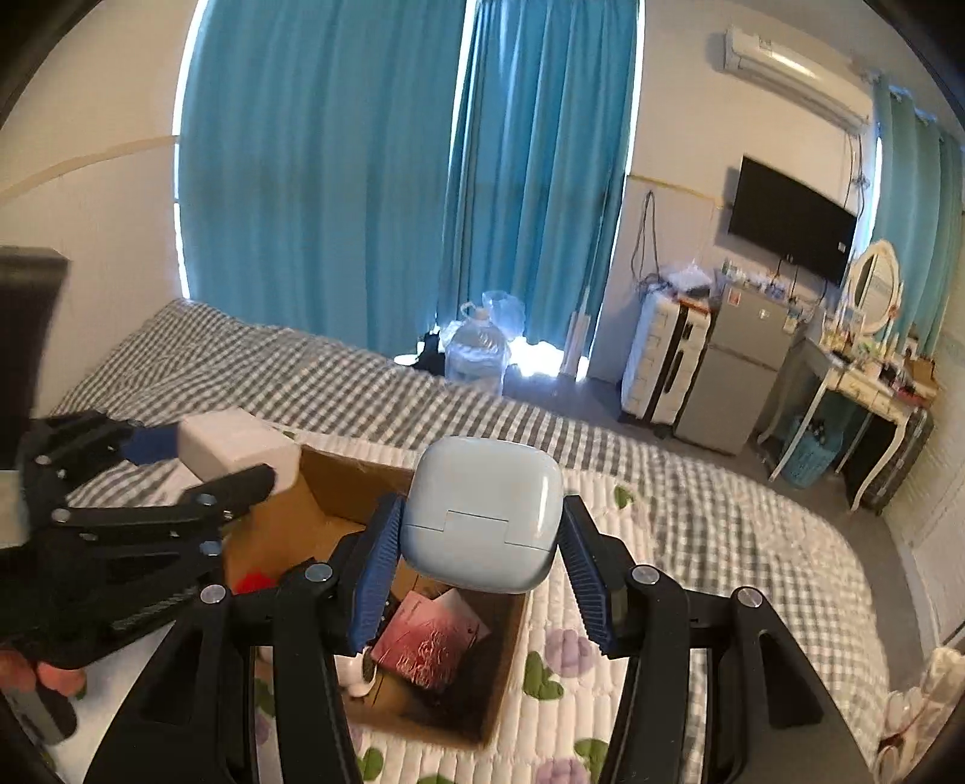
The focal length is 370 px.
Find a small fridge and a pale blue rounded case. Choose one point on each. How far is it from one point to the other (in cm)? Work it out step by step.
Small fridge: pixel (732, 374), depth ≈ 137.4 cm
Pale blue rounded case: pixel (482, 513), depth ≈ 10.2 cm
Difference across the image ≈ 111.5 cm
Depth difference = 137.4 - 10.2 = 127.2 cm
Total distance = sqrt(difference across the image^2 + depth difference^2) = sqrt(111.5^2 + 127.2^2) = 169.2 cm
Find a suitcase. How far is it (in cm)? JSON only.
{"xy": [657, 368], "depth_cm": 149.4}
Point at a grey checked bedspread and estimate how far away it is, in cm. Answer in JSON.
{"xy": [386, 386], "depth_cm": 52.2}
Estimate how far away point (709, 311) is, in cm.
130.9
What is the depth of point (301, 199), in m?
1.004
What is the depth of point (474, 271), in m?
2.107
